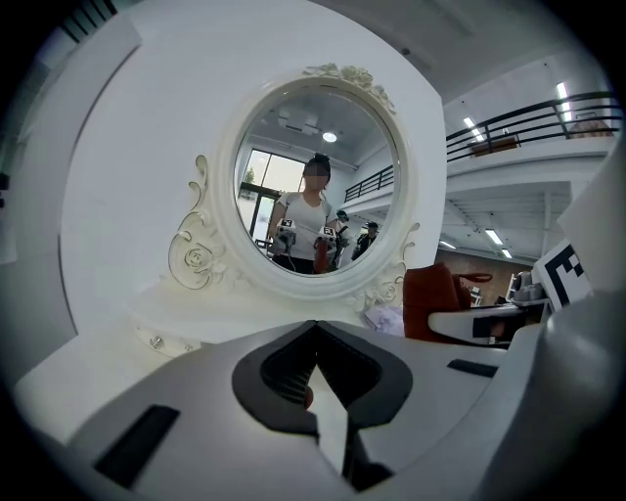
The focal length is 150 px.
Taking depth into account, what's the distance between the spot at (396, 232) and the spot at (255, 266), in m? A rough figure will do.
Around 0.38m, point to point.
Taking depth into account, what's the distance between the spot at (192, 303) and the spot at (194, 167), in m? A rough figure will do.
Around 0.32m, point to point.
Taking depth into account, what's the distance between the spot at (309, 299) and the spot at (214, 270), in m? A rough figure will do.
Around 0.23m, point to point.
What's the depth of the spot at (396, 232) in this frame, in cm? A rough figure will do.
38cm.
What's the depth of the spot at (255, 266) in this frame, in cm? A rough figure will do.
31cm.
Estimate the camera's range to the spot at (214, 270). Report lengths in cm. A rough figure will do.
The depth is 29cm.
